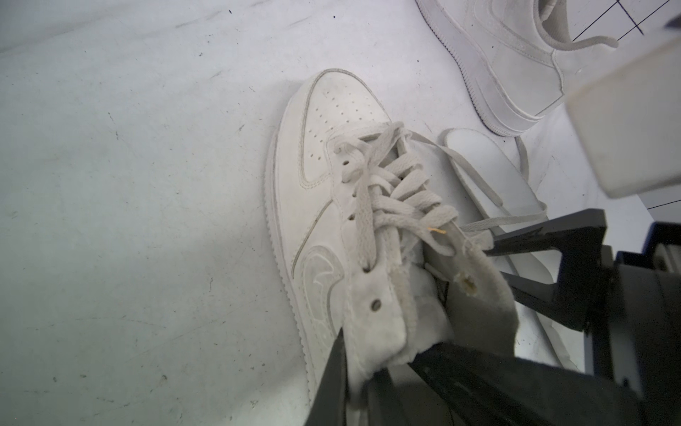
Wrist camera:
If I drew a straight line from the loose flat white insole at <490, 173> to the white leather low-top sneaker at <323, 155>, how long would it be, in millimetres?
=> around 216 mm
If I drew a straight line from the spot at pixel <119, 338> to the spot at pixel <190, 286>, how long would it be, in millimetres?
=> around 37 mm
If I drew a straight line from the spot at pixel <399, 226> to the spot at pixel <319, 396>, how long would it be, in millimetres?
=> around 57 mm
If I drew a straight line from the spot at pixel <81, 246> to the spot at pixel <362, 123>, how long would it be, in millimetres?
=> around 166 mm
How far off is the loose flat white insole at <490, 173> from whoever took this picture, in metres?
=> around 0.266 m
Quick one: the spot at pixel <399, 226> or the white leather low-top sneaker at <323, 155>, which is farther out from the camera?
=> the white leather low-top sneaker at <323, 155>
